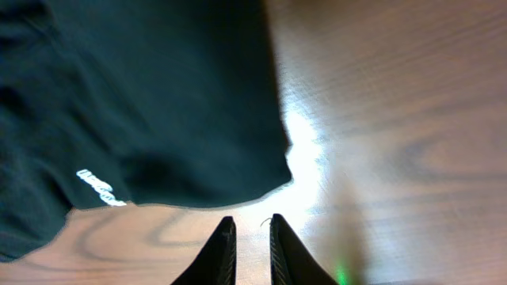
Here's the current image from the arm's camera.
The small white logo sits 15.1 cm from the gripper's fingertips.
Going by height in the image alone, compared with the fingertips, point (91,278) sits lower.
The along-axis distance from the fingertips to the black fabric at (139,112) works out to 7.5 cm.
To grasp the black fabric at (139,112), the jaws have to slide left.
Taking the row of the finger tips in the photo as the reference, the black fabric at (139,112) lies above it.
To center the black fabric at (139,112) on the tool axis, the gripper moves 6.7 cm left and 2.3 cm up.
